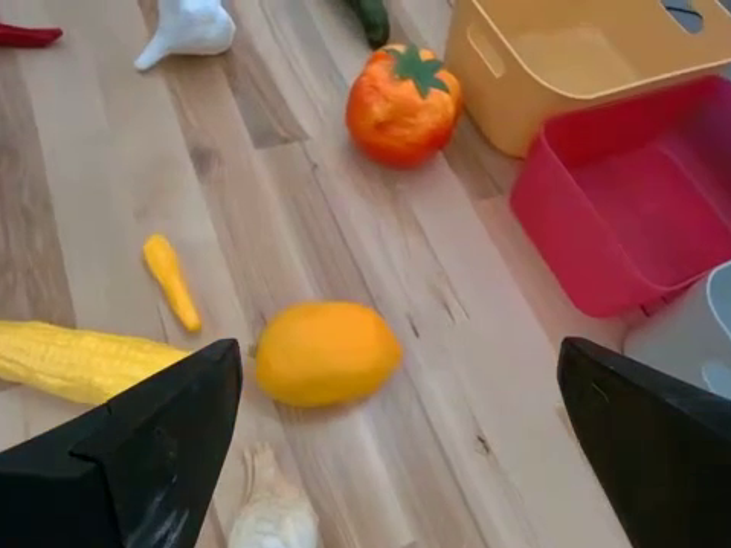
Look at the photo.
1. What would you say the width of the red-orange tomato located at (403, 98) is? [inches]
2.7 in wide.
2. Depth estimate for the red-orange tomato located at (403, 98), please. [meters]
About 0.306 m from the camera.
